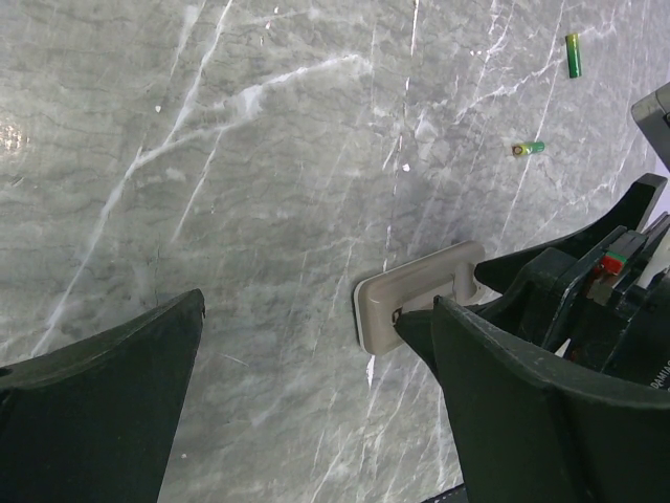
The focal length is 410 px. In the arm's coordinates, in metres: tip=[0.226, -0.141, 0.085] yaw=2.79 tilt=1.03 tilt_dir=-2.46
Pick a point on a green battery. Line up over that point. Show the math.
Green battery: at (573, 39)
Spot straight below the gripper: (224, 282)
Error right in the image ≈ 0.378 m
Error up in the image ≈ 0.228 m
Image right, in the arm's axes = (cos(yaw), sin(yaw)) = (cos(2.79), sin(2.79)) = (-0.939, 0.344)
Image up, in the arm's axes = (-sin(yaw), cos(yaw)) = (-0.344, -0.939)
Move = error right × image right + error up × image up = 0.378 × (-0.939, 0.344) + 0.228 × (-0.344, -0.939) = (-0.433, -0.084) m
New position = tip + move = (0.226, -0.141) + (-0.433, -0.084) = (-0.207, -0.225) m
Distance to move = √((-0.433)² + (-0.084)²) = 0.441 m
Already lined up (within 0.02 m)? 0.441 ≥ 0.02, so no
